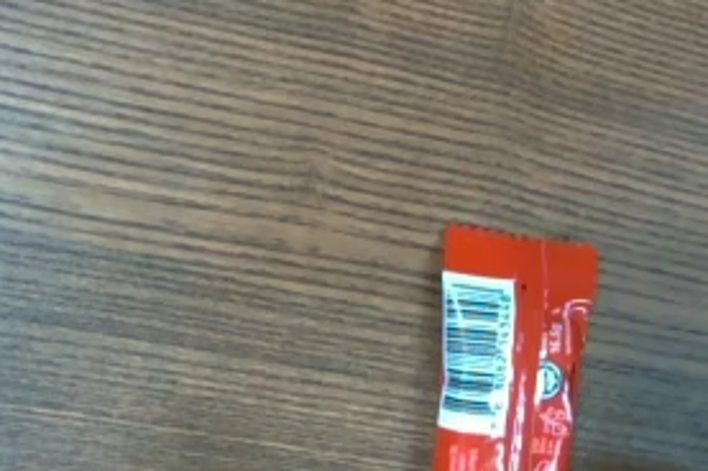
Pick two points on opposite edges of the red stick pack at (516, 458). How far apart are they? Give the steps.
Real span ~ 2.9 cm
Endpoints: (435, 452), (568, 463)
Span in pixels = sqrt((568 - 435)**2 + (463 - 452)**2) = 133 px
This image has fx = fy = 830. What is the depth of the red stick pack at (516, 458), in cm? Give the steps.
Distance = focal length * real span / span in pixels = 830 * 2.9 / 133 = 18.1 cm
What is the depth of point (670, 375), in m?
0.188
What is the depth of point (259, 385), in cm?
17.2
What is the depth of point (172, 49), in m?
0.170
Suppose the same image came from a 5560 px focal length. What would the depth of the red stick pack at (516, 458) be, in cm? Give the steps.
Distance = focal length * real span / span in pixels = 5560 * 2.9 / 133 = 121.2 cm
